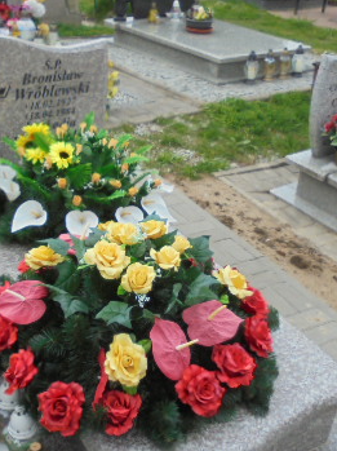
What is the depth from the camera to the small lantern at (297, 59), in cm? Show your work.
Edge pixels: (298, 43), (298, 75)
Physical size across the view ≈ 31.7 cm
Size in the image = 75 - 43 = 32 px
Focal length ≈ 620 px
Depth = focal length * physical size / size in the image = 620 * 31.7 / 32 = 614.2 cm
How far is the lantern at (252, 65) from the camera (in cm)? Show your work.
Edge pixels: (252, 50), (252, 81)
Physical size across the view ≈ 29.5 cm
Size in the image = 81 - 50 = 31 px
Depth = focal length * physical size / size in the image = 620 * 29.5 / 31 = 590.0 cm
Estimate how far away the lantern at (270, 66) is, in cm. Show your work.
Edge pixels: (271, 52), (271, 79)
Physical size across the view ≈ 26.3 cm
Size in the image = 79 - 52 = 27 px
Depth = focal length * physical size / size in the image = 620 * 26.3 / 27 = 603.9 cm
